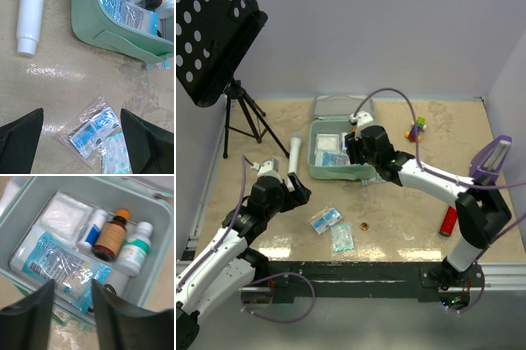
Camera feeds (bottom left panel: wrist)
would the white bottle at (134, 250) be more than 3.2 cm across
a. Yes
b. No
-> a
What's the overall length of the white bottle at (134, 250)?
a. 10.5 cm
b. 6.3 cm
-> a
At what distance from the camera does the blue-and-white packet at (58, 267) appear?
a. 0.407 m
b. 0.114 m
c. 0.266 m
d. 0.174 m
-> c
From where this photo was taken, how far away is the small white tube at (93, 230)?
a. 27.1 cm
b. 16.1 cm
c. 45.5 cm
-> a
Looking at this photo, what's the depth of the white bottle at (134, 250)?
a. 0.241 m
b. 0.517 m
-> a
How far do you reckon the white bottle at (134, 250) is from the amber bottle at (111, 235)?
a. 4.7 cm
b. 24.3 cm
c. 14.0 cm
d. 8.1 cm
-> a
